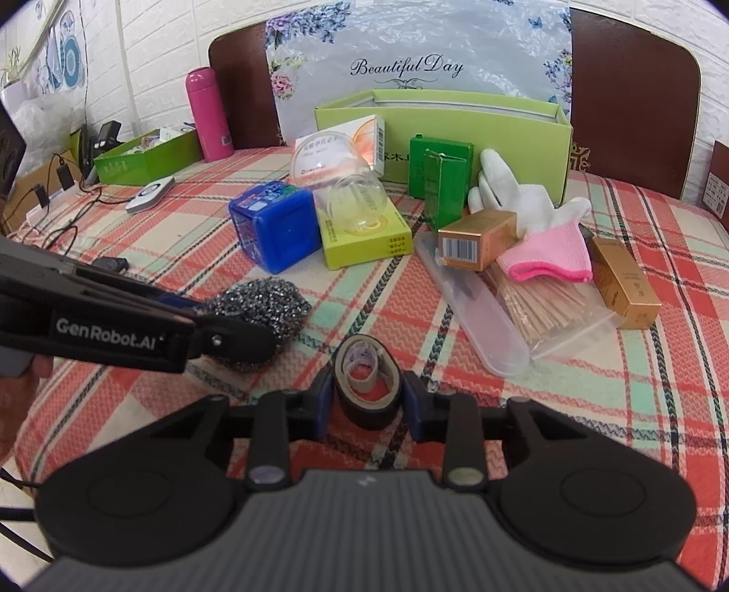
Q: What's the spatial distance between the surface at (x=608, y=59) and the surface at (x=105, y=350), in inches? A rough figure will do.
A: 22 inches
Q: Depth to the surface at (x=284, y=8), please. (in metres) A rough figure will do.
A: 0.42 metres
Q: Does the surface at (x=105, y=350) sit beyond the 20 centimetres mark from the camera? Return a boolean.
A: false
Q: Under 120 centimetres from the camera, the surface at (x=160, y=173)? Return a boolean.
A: true
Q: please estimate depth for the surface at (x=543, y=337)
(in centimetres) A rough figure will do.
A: 18 centimetres
